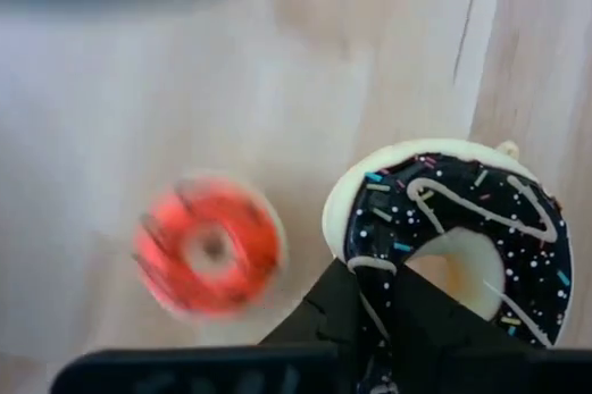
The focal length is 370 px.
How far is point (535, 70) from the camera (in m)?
0.16
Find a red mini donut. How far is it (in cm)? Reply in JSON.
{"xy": [207, 202], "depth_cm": 12.4}
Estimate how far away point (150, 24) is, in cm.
13.8
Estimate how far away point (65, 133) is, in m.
0.14
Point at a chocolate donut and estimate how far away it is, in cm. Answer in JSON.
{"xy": [440, 197], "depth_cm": 9.2}
